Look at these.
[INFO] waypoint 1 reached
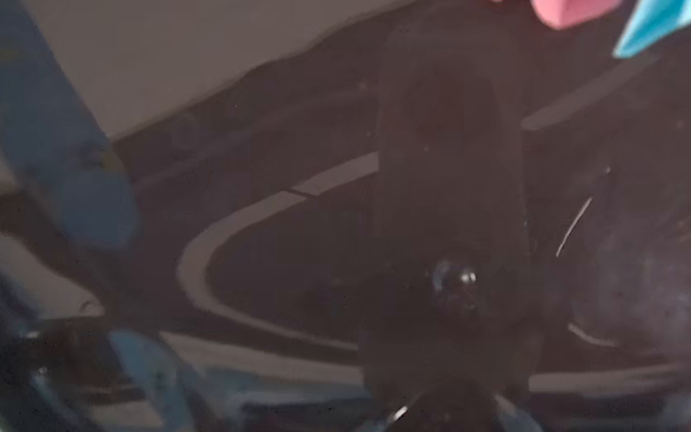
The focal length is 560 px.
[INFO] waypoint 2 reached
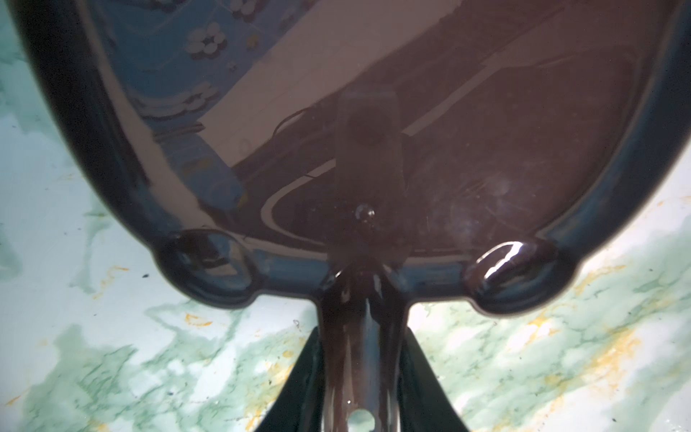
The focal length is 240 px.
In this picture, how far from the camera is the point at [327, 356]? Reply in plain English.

From the lens, the point at [327, 356] is about 0.073 metres away.

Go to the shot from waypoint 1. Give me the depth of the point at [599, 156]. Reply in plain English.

Measured from the camera, the point at [599, 156] is 0.075 metres away.

